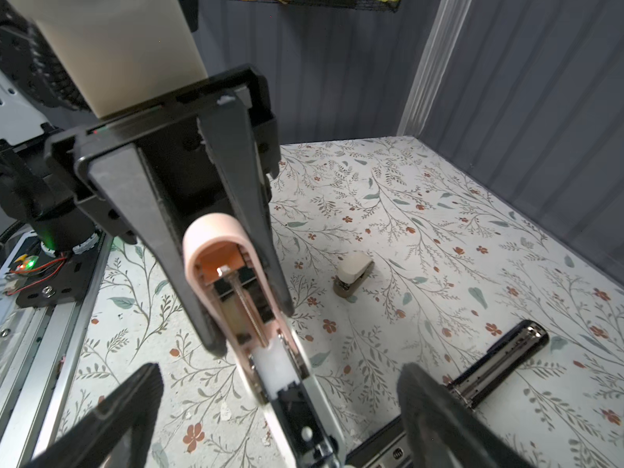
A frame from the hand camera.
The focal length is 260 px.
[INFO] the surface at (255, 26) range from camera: 51.7 centimetres
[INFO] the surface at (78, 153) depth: 9.1 centimetres
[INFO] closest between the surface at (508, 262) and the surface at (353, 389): the surface at (353, 389)
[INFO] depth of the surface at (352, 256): 35.8 centimetres
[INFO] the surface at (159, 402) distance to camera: 8.9 centimetres
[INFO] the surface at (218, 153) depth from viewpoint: 9.6 centimetres
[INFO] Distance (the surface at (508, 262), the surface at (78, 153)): 52.5 centimetres
